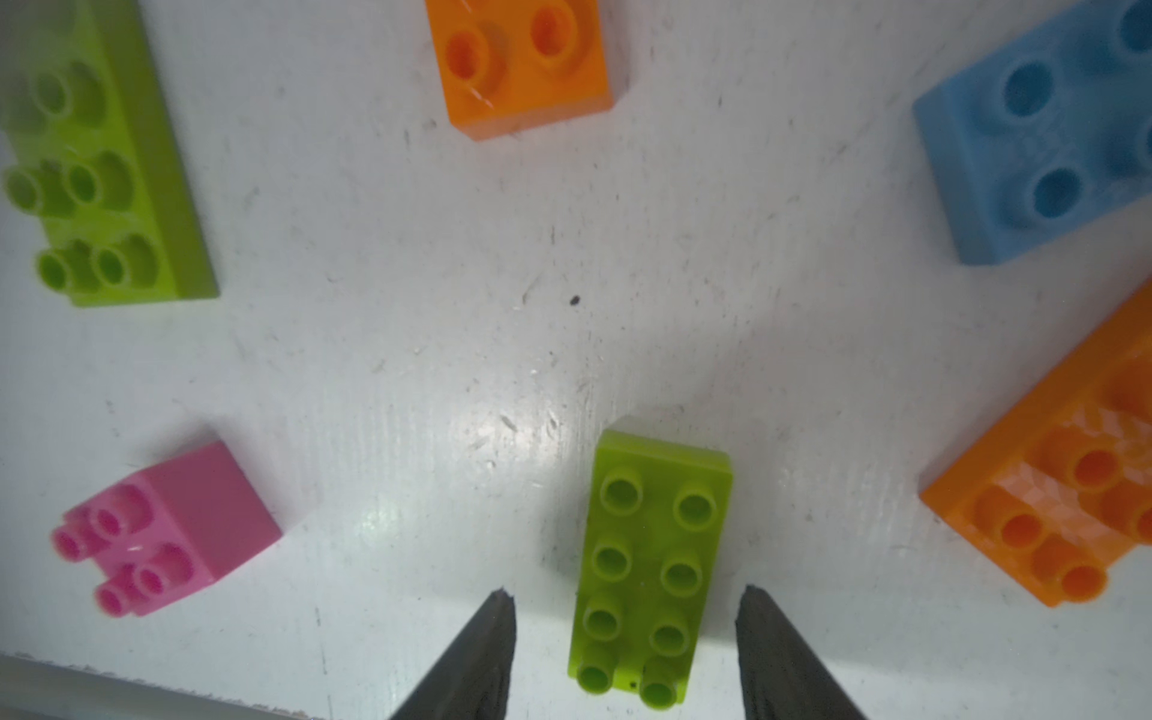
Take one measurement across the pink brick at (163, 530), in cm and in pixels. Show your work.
Physical size ≈ 3.1 cm
Endpoints: (131, 475), (197, 590)
Apparent size = sqrt((197 - 131)^2 + (590 - 475)^2) = 133 px
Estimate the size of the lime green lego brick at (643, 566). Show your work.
Physical size ≈ 5.9 cm
Endpoints: (619, 688), (669, 443)
Apparent size = sqrt((669 - 619)^2 + (688 - 443)^2) = 250 px
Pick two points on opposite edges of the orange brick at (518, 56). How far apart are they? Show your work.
Physical size ≈ 3.0 cm
Endpoints: (440, 72), (601, 40)
Apparent size = sqrt((601 - 440)^2 + (72 - 40)^2) = 164 px
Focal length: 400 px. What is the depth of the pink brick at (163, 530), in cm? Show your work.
Distance from the camera = focal length * physical size / apparent size = 400 * 3.1 / 133 = 9.3 cm
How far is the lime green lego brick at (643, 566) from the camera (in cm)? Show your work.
Distance from the camera = focal length * physical size / apparent size = 400 * 5.9 / 250 = 9.4 cm
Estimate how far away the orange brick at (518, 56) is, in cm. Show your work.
Distance from the camera = focal length * physical size / apparent size = 400 * 3.0 / 164 = 7.3 cm
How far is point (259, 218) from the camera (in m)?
0.098
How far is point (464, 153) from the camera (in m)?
0.088
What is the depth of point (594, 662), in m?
0.095
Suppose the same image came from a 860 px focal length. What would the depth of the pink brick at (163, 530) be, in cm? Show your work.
Distance from the camera = focal length * physical size / apparent size = 860 * 3.1 / 133 = 20.0 cm
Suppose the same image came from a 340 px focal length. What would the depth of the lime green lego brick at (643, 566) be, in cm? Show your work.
Distance from the camera = focal length * physical size / apparent size = 340 * 5.9 / 250 = 8.0 cm
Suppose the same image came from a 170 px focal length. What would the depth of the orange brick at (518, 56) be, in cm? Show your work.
Distance from the camera = focal length * physical size / apparent size = 170 * 3.0 / 164 = 3.1 cm
